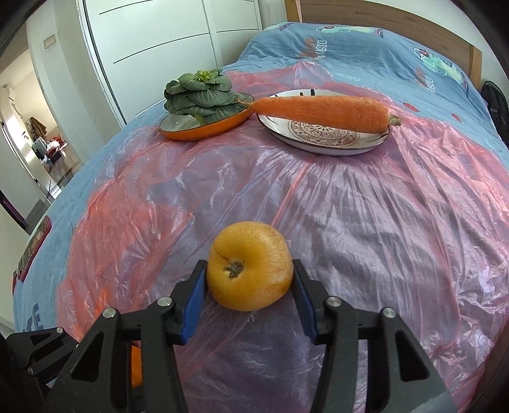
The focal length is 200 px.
Let me know whether the yellow apple exceeds 9cm in width. Write 1 for yes and 0 for no.
Answer:
0
how far away is the orange-rimmed dish from the camera in this shot
Answer:
Its depth is about 25.6cm.
Pick the nearer of the yellow apple and the large carrot.
Answer:
That's the yellow apple.
